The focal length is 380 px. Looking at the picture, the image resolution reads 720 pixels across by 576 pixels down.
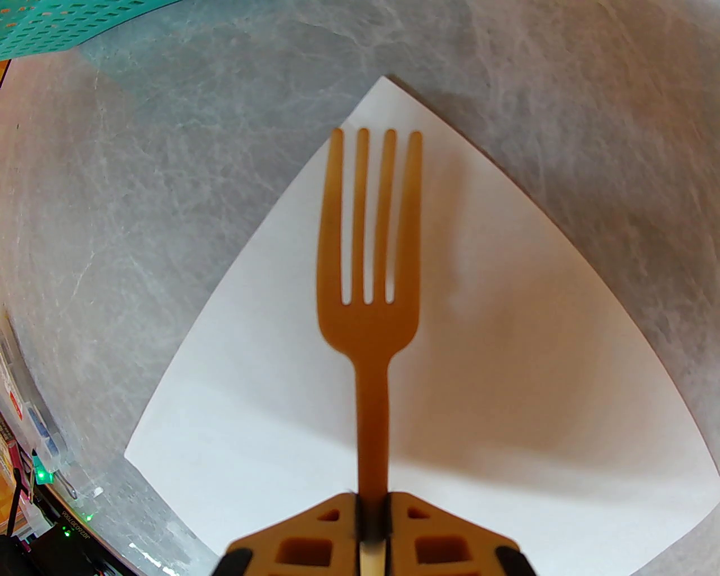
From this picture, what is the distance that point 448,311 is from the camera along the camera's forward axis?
0.100m

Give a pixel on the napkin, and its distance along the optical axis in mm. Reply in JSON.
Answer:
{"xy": [505, 365], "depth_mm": 99}

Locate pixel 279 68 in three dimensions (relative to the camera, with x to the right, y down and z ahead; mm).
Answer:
(-28, -78, 101)

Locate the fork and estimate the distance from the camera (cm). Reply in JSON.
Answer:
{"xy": [368, 327], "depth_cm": 8.8}

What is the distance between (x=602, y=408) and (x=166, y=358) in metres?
0.154

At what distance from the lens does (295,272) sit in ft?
0.362

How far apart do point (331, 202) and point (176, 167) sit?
0.068 m

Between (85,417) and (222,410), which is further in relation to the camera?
(85,417)

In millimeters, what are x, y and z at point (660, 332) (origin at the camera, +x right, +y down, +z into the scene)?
(87, 7, 84)

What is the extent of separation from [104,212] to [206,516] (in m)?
0.147

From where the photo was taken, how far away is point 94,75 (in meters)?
0.125

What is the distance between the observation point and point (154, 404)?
0.140 meters

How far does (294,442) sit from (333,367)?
33 mm

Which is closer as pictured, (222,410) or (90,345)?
(222,410)

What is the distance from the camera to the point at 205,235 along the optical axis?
118 mm

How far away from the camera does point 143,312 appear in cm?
13.2

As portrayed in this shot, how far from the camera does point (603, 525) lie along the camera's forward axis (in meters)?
0.097

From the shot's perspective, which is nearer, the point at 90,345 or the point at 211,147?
the point at 211,147

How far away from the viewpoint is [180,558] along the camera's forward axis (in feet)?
0.543
